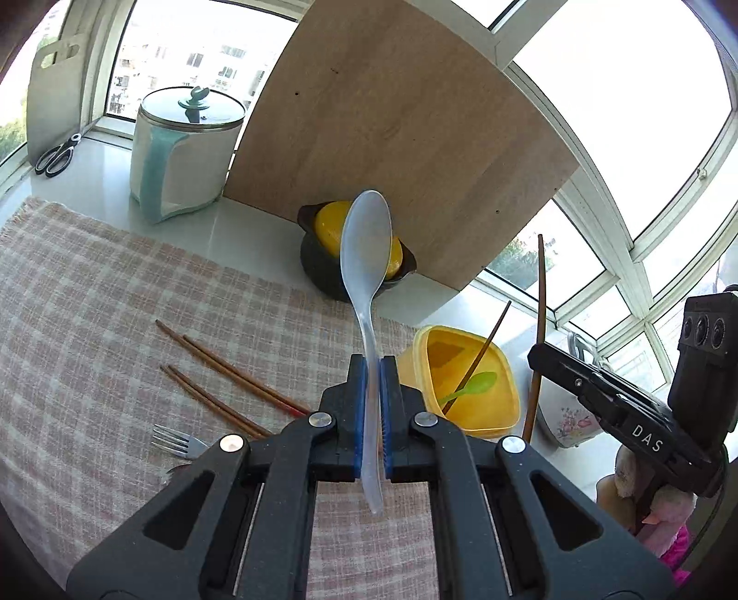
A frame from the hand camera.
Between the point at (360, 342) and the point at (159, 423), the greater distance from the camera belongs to the point at (360, 342).
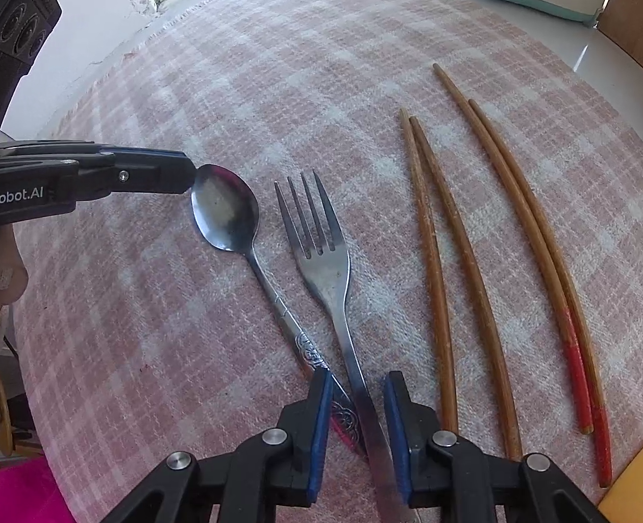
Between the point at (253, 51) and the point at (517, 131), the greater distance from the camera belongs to the point at (253, 51).
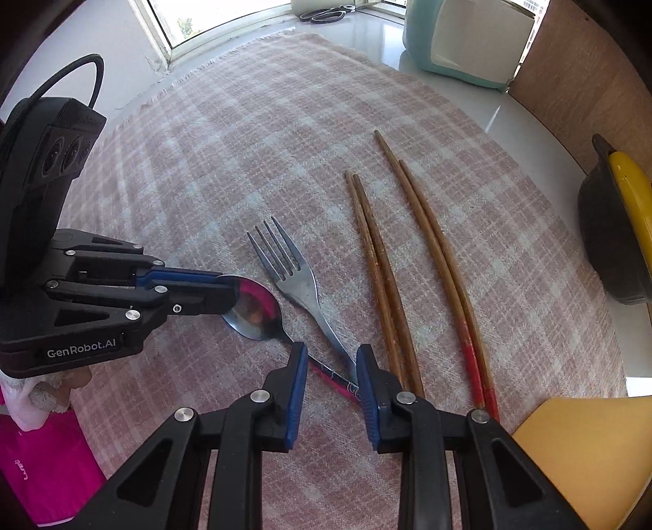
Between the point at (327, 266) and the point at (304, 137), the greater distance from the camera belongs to the point at (304, 137).
